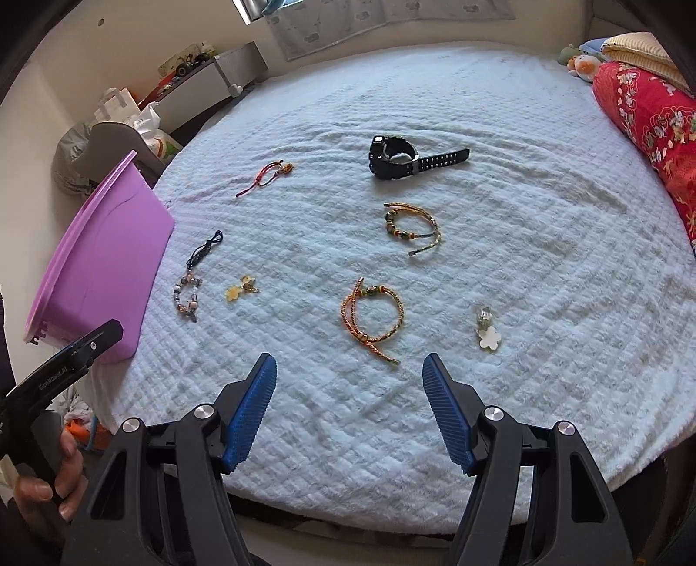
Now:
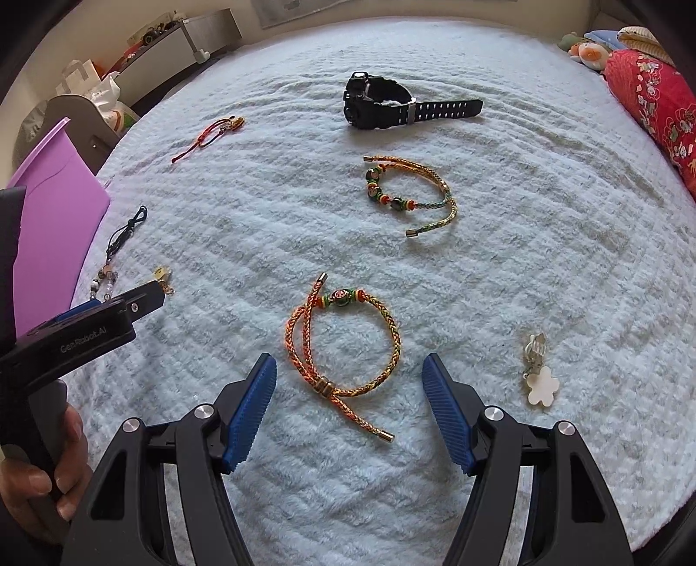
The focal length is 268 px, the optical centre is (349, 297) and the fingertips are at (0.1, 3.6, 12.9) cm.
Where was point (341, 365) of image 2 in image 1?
[372, 325]
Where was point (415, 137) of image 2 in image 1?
[418, 185]
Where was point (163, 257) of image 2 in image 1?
[245, 269]
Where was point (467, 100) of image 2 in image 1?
[457, 150]
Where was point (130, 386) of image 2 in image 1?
[223, 354]
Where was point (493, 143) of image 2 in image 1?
[472, 186]
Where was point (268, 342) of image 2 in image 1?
[330, 316]
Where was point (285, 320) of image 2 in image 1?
[340, 304]
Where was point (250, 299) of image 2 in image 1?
[317, 293]
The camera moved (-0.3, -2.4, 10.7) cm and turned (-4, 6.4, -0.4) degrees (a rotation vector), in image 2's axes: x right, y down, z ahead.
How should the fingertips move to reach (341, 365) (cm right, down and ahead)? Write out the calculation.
Match in image 1: (372, 325)
Lens distortion: small
Corrected for the turn = (372, 325) rotated by (4, -6.4, 0.4) degrees = (342, 306)
Parallax in y = 306 - 365 = -59 px
Pixels from centre = 306 - 297 = 9 px
Depth = (focal length × move down - pixels from centre × move ahead) / parallax = (268 × (-2.4) - 9 × 10.7) / (-59) = (-643.2 - 96.3) / (-59) = -739.5 / (-59) = 12.5 cm
Right of the camera = (x - centre x) × depth / focal length = (341 - 349) × 12.5 / 268 = -0.4 cm
Down from the camera = (y - centre y) × depth / focal length = (365 - 297) × 12.5 / 268 = 3.2 cm
From the fingertips = (right, down, depth) - fingertips = (-0.4, 3.2, 12.5) - (0.1, 3.6, 12.9) = (-0.5, -0.4, -0.4) cm
Between the fingers? yes
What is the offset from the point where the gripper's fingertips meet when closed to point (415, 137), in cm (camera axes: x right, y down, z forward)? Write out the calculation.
Match in image 1: (418, 185)
Lens distortion: too large to triangulate
Depth ≈ 18.7 cm
Right of the camera ≈ 5.4 cm
Down from the camera ≈ -13.1 cm
From the fingertips = (right, down, depth) - fingertips = (5.4, -13.1, 18.7) - (0.1, 3.6, 12.9) = (5.3, -16.7, 5.8) cm
Between the fingers? no
